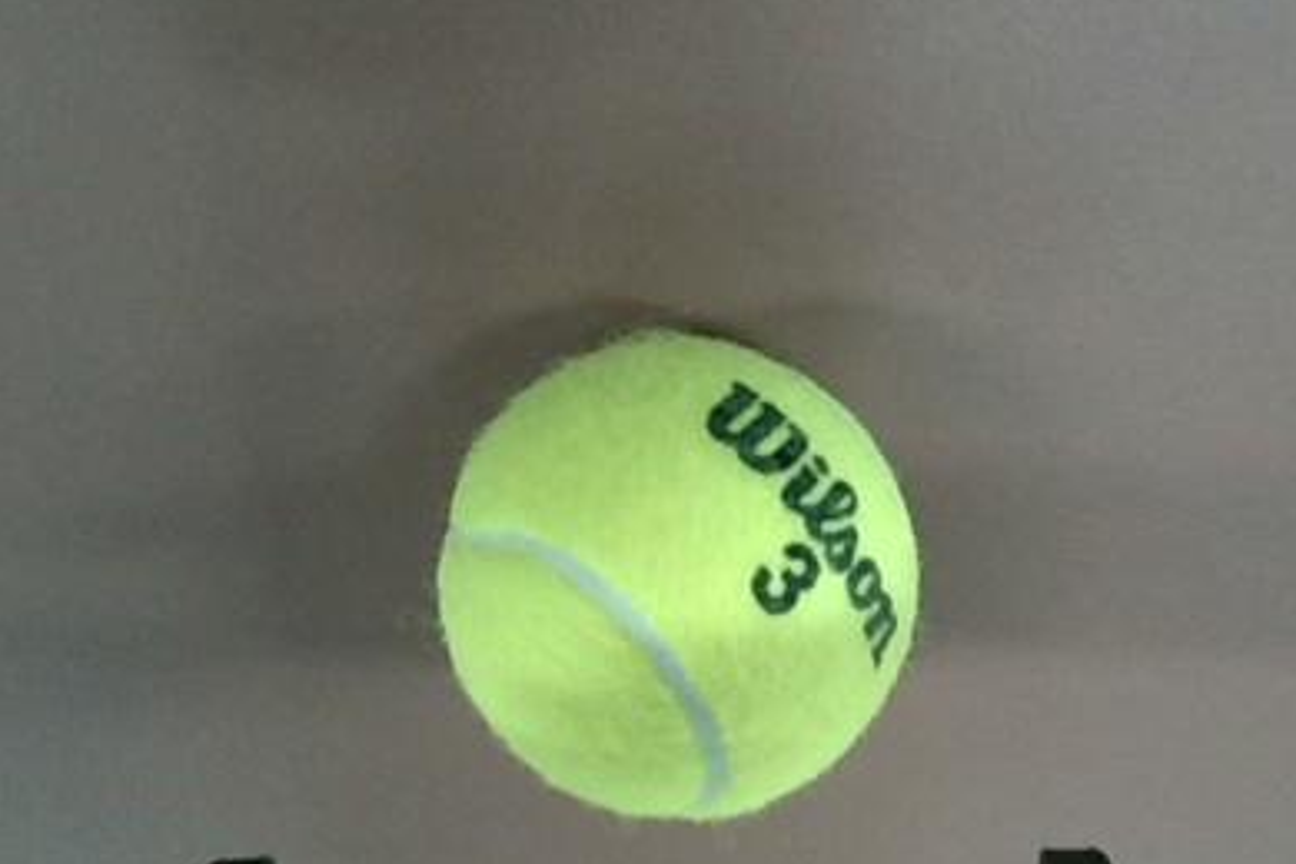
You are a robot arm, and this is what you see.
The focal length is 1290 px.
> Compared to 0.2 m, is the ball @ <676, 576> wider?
no
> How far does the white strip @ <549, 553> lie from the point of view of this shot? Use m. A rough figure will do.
0.16 m
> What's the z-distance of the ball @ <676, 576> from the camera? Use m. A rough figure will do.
0.16 m
